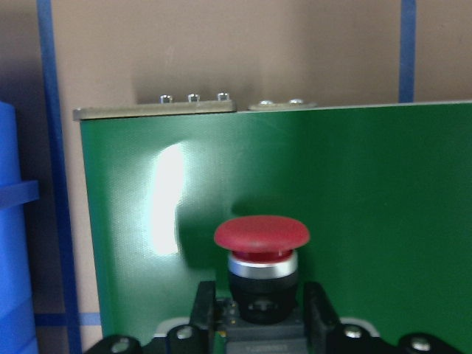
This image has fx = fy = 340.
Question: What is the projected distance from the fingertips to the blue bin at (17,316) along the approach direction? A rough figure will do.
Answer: I'd say 7 cm.

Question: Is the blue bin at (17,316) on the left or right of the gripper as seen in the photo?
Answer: I'm going with left.

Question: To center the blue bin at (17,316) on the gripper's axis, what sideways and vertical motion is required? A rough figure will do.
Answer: It's 16 cm to the left and 4 cm down.

